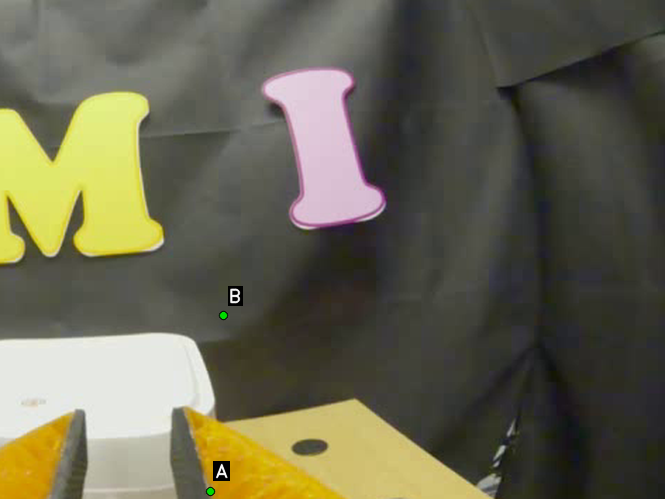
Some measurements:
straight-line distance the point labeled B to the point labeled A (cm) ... 64
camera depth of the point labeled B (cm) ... 71
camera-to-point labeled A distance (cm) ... 9
